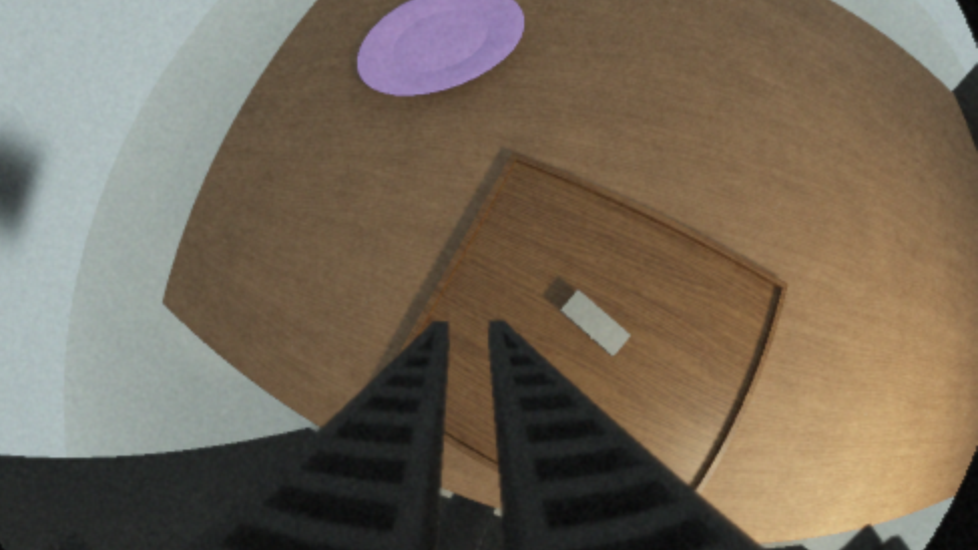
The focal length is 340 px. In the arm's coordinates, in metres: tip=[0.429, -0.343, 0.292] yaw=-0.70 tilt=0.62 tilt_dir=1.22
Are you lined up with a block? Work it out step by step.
Block: pixel (595, 324)
Spot straight below the gripper: (521, 341)
Offset right in the picture ~ 0.063 m
Offset up in the picture ~ 0.010 m
Picture right, in the arm's axes = (cos(yaw), sin(yaw)) = (cos(-0.70), sin(-0.70)) = (0.765, -0.644)
Picture up, in the arm's axes = (-sin(yaw), cos(yaw)) = (0.644, 0.765)
Move = offset right * picture right + offset up * picture up = 0.063 * (0.765, -0.644) + 0.010 * (0.644, 0.765) = (0.055, -0.033) m
Goal = tip + move = (0.429, -0.343) + (0.055, -0.033) = (0.484, -0.376) m
Distance to move = sqrt(0.055**2 + (-0.033)**2) = 0.064 m
Lined up (within 0.02 m)? 0.064 >= 0.02, so no
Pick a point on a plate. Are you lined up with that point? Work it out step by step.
Plate: pixel (440, 41)
Spot straight below the gripper: (521, 341)
Offset right in the picture ~ -0.081 m
Offset up in the picture ~ 0.391 m
Picture right, in the arm's axes = (cos(yaw), sin(yaw)) = (cos(-0.70), sin(-0.70)) = (0.765, -0.644)
Picture up, in the arm's axes = (-sin(yaw), cos(yaw)) = (0.644, 0.765)
Move = offset right * picture right + offset up * picture up = -0.081 * (0.765, -0.644) + 0.391 * (0.644, 0.765) = (0.190, 0.351) m
Goal = tip + move = (0.429, -0.343) + (0.190, 0.351) = (0.619, 0.008) m
Distance to move = sqrt(0.190**2 + 0.351**2) = 0.399 m
Lined up (within 0.02 m)? 0.399 >= 0.02, so no
